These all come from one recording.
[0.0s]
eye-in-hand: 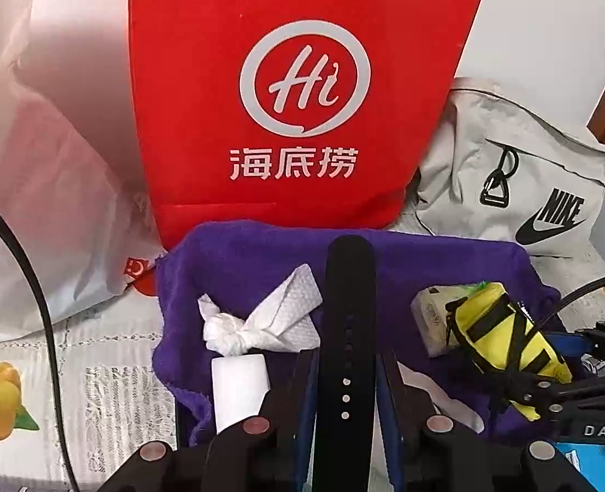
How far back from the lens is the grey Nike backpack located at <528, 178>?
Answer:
291 mm.
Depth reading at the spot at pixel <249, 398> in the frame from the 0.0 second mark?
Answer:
158 mm.
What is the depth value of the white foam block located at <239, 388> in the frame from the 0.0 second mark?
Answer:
162 mm.
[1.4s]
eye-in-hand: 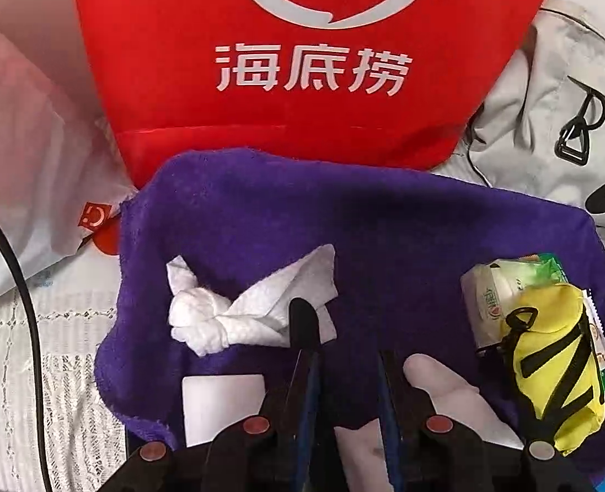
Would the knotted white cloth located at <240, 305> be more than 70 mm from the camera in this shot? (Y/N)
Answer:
Y.
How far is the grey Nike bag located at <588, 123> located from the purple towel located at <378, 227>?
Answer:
193 mm.
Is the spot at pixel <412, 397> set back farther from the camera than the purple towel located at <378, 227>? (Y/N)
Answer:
N.
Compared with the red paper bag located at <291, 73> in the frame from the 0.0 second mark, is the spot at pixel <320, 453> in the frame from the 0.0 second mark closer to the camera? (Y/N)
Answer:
Y.
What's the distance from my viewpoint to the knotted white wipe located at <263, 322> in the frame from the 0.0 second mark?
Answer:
228 mm.
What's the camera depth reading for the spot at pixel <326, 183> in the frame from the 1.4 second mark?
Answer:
190 mm.
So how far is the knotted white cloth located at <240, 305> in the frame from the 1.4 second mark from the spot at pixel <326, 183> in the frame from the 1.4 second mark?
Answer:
84 mm.
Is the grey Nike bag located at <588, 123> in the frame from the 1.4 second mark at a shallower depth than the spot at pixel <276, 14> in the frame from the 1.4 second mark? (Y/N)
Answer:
N.
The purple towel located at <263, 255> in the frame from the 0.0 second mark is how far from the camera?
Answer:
271 mm.
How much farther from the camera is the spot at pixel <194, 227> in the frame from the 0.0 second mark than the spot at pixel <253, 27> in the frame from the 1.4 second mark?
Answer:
147 mm.
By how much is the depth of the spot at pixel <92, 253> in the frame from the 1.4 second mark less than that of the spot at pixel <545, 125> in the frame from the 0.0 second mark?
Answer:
96 mm.
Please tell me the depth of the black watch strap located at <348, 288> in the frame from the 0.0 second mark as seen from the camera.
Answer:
132 mm.
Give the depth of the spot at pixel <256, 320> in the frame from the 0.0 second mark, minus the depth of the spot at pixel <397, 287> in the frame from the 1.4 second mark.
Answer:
36 mm.
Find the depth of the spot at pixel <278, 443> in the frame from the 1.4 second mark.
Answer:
72 mm.
